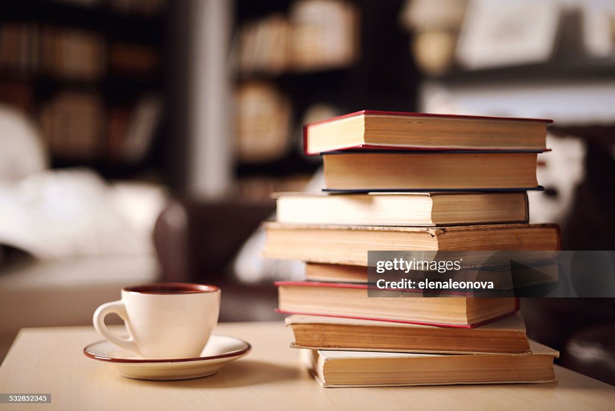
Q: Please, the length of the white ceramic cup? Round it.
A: Roughly 11 centimetres at its longest.
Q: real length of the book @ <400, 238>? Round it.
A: I'd guess 25 centimetres.
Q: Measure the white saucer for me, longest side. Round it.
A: It's 14 centimetres long.
